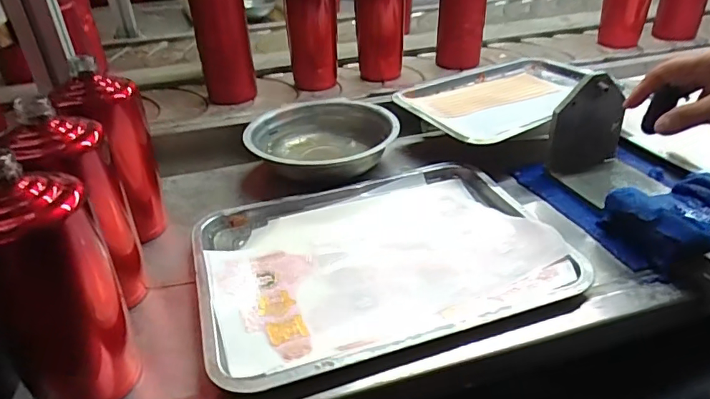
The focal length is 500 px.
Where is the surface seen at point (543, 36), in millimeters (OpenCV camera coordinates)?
(405, -350, 1082)

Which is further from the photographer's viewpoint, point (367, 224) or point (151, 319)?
point (367, 224)

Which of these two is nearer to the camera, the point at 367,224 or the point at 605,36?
the point at 367,224

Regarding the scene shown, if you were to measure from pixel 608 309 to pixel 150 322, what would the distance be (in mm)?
401

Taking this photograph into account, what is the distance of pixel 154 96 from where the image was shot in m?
0.900

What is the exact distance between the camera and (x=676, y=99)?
1.612 feet

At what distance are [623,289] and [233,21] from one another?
2.153 feet

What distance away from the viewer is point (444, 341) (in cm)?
40.1

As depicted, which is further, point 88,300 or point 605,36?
point 605,36

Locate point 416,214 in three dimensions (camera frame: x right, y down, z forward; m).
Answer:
(0.070, 0.017, 0.567)

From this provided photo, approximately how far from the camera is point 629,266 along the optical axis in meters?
0.488

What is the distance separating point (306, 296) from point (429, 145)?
379 millimetres

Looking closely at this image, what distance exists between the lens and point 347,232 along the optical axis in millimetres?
546

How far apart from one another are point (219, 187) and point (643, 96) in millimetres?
502

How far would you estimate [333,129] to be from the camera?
796mm

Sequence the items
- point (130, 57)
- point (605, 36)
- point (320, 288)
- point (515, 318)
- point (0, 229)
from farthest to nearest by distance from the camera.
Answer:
point (130, 57) → point (605, 36) → point (320, 288) → point (515, 318) → point (0, 229)

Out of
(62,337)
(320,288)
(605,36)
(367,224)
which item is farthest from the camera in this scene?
(605,36)

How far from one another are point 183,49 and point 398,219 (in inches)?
32.25

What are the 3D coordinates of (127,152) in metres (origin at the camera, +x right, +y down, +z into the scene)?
(-0.244, -0.050, 0.542)

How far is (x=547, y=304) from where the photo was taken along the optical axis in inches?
16.92

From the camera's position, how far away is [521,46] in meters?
1.050

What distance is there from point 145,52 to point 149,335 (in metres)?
0.909

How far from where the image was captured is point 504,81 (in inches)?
31.63
